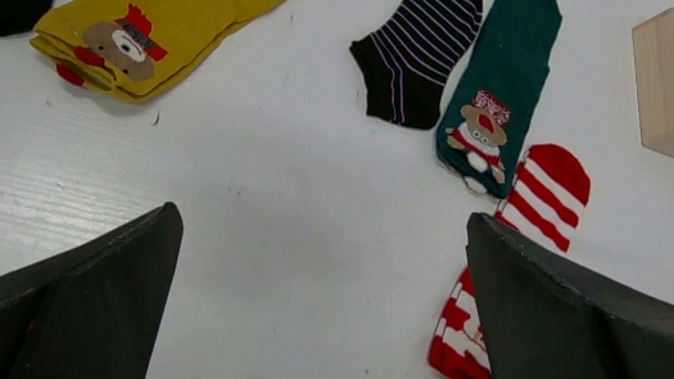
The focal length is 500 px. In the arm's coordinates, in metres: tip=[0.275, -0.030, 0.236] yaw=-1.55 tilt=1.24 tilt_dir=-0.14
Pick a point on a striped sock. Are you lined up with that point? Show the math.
Striped sock: at (547, 199)
Where the gripper would land if it went straight down: (198, 282)
Offset right in the image: about 0.315 m
Offset up in the image: about 0.090 m
Image right, in the arm's axes = (cos(yaw), sin(yaw)) = (cos(-1.55), sin(-1.55)) = (0.021, -1.000)
Image up, in the arm's axes = (-sin(yaw), cos(yaw)) = (1.000, 0.021)
Move = offset right * image right + offset up * image up = 0.315 * (0.021, -1.000) + 0.090 * (1.000, 0.021) = (0.097, -0.313) m
Goal = tip + move = (0.275, -0.030) + (0.097, -0.313) = (0.372, -0.343) m
Distance to move = sqrt(0.097^2 + (-0.313)^2) = 0.328 m
Lined up (within 0.02 m)? 0.328 >= 0.02, so no
